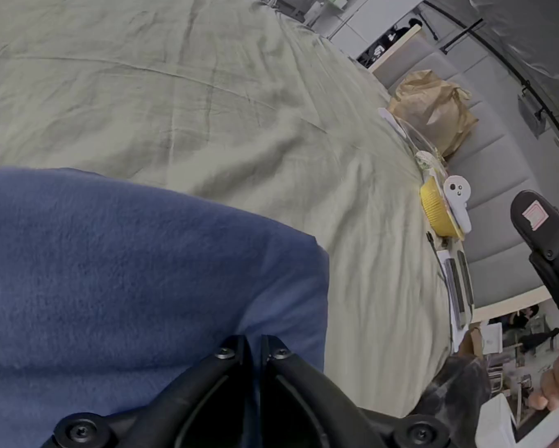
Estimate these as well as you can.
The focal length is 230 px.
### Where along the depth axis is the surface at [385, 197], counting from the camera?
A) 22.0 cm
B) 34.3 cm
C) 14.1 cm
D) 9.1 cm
B

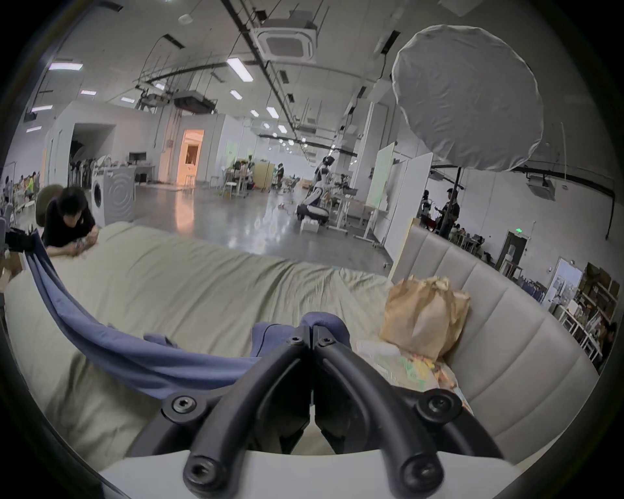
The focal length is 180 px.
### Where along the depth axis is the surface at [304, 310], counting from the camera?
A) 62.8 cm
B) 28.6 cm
A

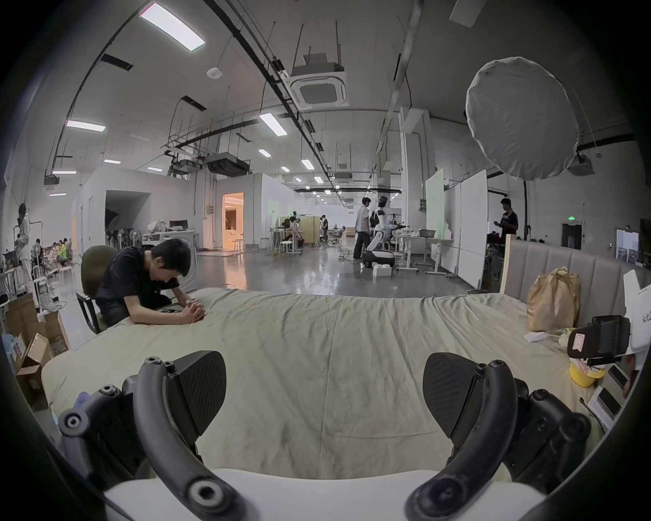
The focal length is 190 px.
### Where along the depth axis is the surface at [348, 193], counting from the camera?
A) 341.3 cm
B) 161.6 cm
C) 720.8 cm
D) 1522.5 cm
C

